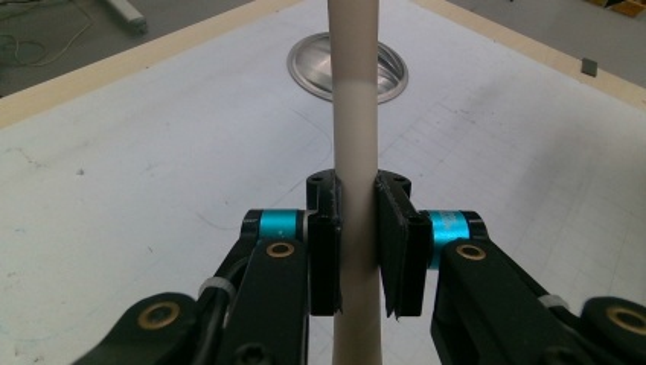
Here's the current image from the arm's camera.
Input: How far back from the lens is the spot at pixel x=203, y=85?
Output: Approximately 0.357m.
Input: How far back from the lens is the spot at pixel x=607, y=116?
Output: Approximately 0.407m.
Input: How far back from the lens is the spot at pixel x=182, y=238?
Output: Approximately 0.251m.
